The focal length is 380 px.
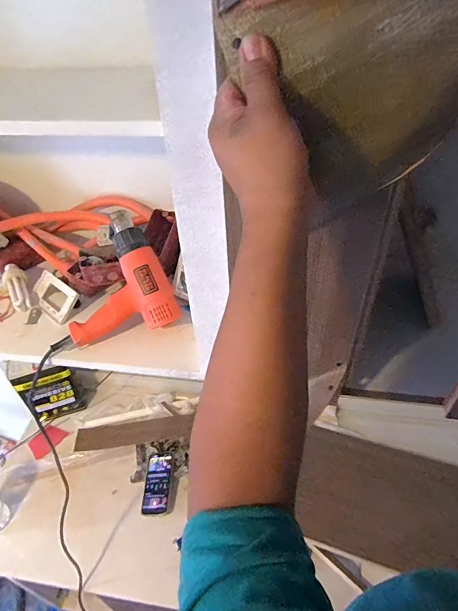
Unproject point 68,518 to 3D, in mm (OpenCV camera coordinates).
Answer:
(-426, 566, 1015)

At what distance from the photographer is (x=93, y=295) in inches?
30.06

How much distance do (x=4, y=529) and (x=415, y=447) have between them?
1.174m

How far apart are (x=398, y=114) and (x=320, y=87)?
6.6 cm

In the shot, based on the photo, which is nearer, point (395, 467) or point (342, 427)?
point (395, 467)

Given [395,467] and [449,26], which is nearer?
[449,26]

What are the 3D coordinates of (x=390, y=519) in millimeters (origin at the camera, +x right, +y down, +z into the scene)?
(393, 523, 933)

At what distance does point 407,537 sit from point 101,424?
89.8 centimetres

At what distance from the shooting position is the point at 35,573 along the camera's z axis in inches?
40.47

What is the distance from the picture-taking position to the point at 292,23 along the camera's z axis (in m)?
0.264

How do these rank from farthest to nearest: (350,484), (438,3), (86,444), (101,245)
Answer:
(86,444)
(350,484)
(101,245)
(438,3)

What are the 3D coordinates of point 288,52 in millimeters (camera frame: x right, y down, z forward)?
(42, -179, 270)

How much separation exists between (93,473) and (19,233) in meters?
0.690

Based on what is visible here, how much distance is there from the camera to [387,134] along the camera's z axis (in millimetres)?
305

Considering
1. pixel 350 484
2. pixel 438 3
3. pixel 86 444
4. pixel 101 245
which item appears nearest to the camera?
pixel 438 3

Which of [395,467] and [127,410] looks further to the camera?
[127,410]

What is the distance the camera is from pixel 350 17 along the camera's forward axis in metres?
0.250

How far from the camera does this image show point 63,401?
1221mm

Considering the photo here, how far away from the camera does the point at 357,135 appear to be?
304mm

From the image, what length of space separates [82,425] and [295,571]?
110.5 centimetres

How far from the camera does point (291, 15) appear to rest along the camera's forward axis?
0.263m

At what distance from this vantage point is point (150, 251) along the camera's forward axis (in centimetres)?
66.4

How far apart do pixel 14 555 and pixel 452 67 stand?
1.337 m
